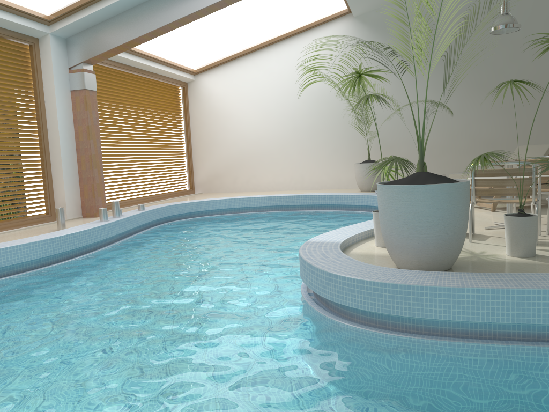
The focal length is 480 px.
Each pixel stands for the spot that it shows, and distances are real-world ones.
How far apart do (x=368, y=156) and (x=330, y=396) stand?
9.00 meters

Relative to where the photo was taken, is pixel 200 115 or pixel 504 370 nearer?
pixel 504 370

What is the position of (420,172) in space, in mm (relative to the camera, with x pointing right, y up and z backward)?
(1074, 246, -3496)

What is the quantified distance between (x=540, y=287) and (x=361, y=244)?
6.64ft

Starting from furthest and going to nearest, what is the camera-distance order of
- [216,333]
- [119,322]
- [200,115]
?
[200,115], [119,322], [216,333]

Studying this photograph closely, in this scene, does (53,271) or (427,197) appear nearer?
(427,197)

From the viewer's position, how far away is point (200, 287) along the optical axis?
4304 mm

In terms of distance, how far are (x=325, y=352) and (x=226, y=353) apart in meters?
0.58

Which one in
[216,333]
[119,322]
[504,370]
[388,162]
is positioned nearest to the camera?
[504,370]

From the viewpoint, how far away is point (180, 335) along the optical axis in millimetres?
3141

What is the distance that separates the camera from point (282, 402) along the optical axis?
222cm

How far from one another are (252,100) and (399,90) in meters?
3.72

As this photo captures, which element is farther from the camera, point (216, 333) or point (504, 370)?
point (216, 333)

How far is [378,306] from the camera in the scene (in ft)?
9.80

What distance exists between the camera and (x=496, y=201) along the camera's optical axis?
4.48 metres

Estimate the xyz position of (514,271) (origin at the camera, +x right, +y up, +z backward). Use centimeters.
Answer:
(169, -46, -334)

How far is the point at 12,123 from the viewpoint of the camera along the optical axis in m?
7.57

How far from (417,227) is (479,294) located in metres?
0.68

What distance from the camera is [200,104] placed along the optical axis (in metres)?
12.8

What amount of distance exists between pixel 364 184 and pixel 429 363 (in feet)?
27.4

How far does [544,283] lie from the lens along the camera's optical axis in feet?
8.97

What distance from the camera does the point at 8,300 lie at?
422 centimetres

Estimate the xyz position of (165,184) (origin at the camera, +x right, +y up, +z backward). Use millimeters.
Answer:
(-2772, 538, -12080)
